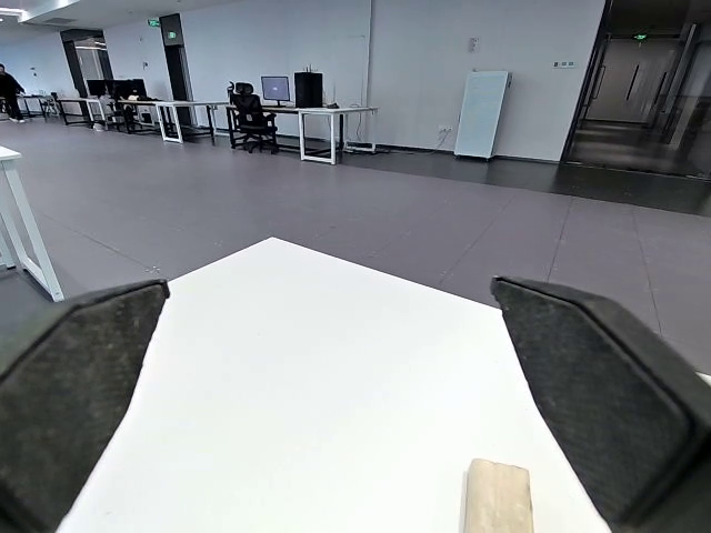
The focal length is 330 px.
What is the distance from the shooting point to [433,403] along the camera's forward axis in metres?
0.320

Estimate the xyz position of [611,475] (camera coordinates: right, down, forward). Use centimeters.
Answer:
(4.7, 3.5, 6.0)

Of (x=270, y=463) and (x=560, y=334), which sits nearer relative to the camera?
(x=560, y=334)

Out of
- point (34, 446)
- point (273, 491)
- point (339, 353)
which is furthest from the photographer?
point (339, 353)

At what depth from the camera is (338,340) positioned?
15.81 inches

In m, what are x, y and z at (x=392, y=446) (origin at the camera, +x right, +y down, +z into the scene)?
(0.033, 0.137, 0.275)

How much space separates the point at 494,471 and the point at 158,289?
25.2 cm

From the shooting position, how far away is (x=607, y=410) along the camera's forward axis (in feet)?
0.198

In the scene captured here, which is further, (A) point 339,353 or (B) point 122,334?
(A) point 339,353

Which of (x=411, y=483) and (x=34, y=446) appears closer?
(x=34, y=446)

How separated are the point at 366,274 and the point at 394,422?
0.943 ft

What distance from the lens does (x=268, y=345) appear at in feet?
1.273

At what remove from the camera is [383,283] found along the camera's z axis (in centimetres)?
52.7

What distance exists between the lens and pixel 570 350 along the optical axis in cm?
6.8

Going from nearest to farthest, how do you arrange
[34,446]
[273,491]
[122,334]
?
[34,446] < [122,334] < [273,491]

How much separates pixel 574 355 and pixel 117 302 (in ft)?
0.320

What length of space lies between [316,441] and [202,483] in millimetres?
86

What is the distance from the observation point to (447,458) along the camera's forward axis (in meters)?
0.269

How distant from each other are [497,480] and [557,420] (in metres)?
0.203

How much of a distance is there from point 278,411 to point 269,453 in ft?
0.141

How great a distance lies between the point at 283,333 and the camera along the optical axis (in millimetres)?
409

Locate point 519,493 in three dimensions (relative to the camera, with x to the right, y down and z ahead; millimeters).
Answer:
(112, 143, 226)

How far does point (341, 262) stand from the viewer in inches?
23.18
